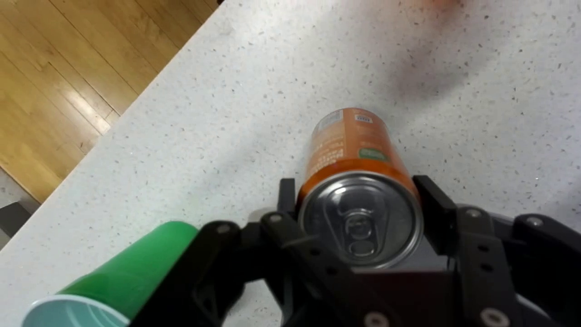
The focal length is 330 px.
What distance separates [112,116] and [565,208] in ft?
4.64

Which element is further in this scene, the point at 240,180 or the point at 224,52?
the point at 240,180

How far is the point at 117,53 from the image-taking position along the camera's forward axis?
1.21 meters

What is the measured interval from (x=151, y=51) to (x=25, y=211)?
3.169 feet

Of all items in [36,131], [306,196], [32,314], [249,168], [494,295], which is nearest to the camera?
[494,295]

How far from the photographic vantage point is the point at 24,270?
33.8 cm

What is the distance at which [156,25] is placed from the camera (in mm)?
1161

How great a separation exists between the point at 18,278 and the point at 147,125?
233mm

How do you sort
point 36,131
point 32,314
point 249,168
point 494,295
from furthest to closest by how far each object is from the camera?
point 36,131, point 249,168, point 32,314, point 494,295

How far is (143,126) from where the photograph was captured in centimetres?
26.9

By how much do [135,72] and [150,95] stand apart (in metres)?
1.11

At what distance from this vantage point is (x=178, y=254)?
0.26 metres

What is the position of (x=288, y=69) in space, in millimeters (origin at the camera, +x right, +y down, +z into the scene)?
(-3, -69, 242)

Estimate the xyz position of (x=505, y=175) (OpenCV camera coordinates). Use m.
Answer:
(0.155, 0.009, 0.243)

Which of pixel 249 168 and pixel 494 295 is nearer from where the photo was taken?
pixel 494 295

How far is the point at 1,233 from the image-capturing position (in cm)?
134.5

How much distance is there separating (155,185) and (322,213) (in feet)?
0.62

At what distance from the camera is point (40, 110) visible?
1.32 m

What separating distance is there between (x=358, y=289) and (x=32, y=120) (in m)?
1.66

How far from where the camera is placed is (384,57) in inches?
9.11

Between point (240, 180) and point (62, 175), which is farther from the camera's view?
point (62, 175)

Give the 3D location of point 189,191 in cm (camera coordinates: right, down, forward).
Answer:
(-8.8, 2.3, 28.1)

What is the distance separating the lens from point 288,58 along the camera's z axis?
0.788 feet
